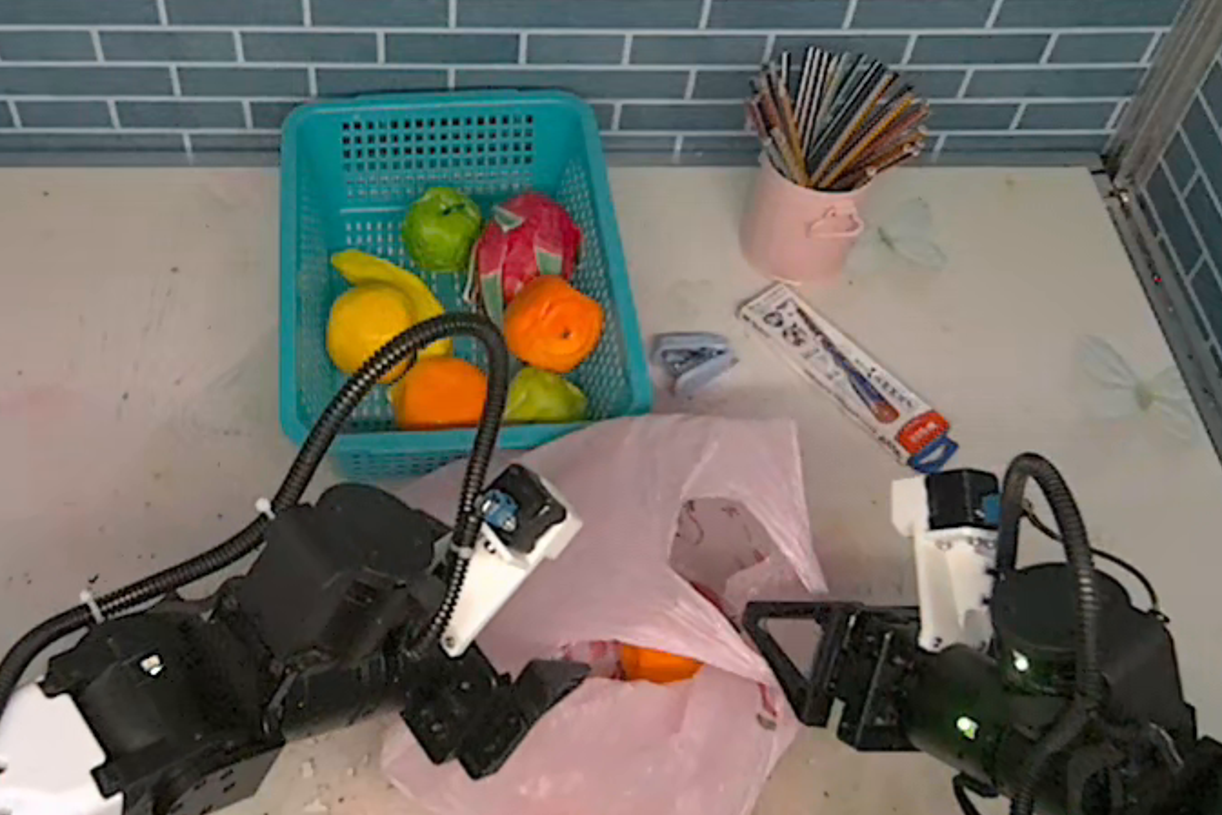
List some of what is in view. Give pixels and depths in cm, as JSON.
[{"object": "pink metal pencil bucket", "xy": [795, 233], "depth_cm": 110.1}]
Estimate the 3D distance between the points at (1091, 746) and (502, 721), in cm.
26.3
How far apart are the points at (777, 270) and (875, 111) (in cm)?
15.8
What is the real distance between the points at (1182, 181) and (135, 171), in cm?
95.8
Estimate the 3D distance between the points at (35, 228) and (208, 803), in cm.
74.9
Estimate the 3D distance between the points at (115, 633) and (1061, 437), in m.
0.81
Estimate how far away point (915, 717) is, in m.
0.66
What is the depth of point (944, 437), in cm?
104.8
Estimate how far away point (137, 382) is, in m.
1.08
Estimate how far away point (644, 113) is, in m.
1.22
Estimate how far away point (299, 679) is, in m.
0.56
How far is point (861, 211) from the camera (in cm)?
108.2
